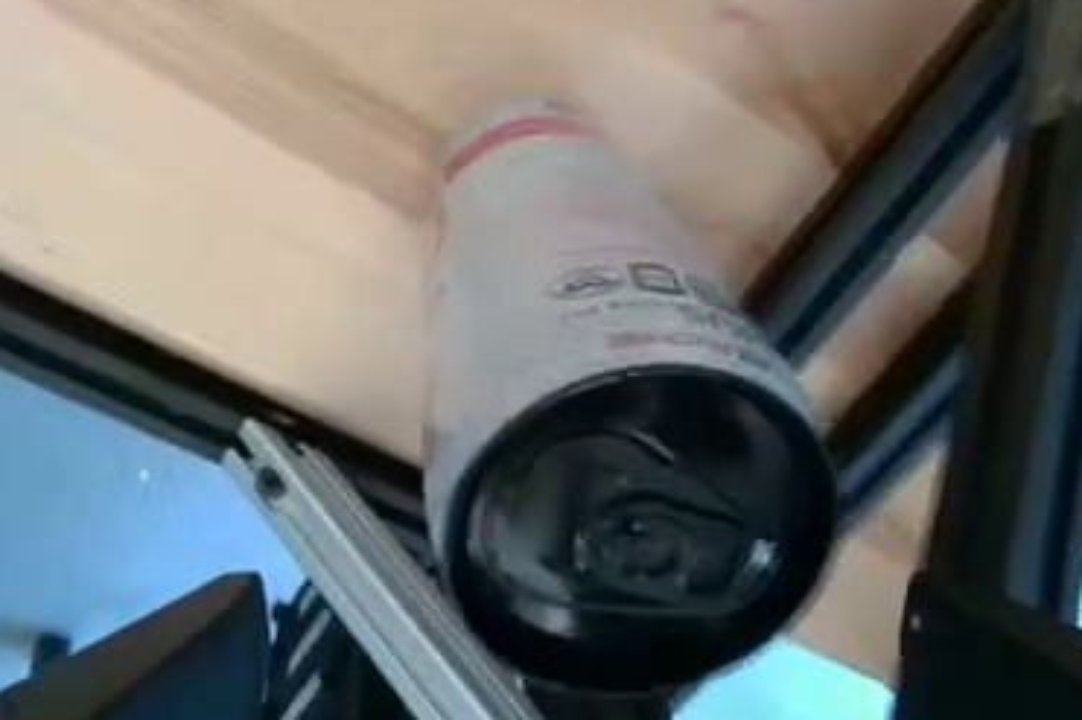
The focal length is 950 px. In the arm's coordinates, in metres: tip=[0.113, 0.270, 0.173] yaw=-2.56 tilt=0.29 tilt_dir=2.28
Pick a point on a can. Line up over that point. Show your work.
Can: pixel (631, 473)
Going straight down, the gripper lands at: (580, 505)
Offset right in the picture ≈ 0.007 m
Offset up in the picture ≈ 0.005 m
Picture right, in the arm's axes = (cos(yaw), sin(yaw)) = (cos(-2.56), sin(-2.56)) = (-0.836, -0.549)
Picture up, in the arm's axes = (-sin(yaw), cos(yaw)) = (0.549, -0.836)
Move = offset right × picture right + offset up × picture up = 0.007 × (-0.836, -0.549) + 0.005 × (0.549, -0.836) = (-0.003, -0.008) m
Goal = tip + move = (0.113, 0.270) + (-0.003, -0.008) = (0.110, 0.262) m
Length of the move = √((-0.003)² + (-0.008)²) = 0.009 m
Lined up before the move (within 0.02 m)? 0.009 < 0.02, so yes
